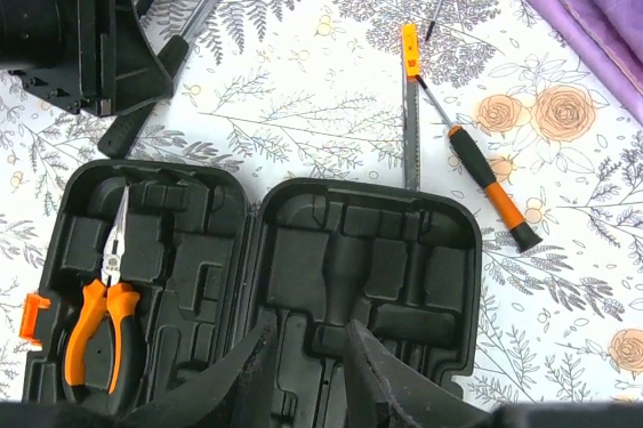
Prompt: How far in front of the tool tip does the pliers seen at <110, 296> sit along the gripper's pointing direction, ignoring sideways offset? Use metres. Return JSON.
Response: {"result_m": 0.110}

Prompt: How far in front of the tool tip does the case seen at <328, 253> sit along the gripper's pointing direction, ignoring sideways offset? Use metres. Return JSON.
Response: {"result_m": 0.125}

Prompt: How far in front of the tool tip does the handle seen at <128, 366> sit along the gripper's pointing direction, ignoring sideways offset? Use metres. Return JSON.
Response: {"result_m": 0.069}

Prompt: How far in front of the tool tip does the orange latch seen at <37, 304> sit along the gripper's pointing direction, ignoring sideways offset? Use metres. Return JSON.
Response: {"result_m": 0.124}

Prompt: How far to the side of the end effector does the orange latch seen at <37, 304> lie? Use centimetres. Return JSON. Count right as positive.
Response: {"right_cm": -21.6}

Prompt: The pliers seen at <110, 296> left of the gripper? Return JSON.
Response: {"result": true}

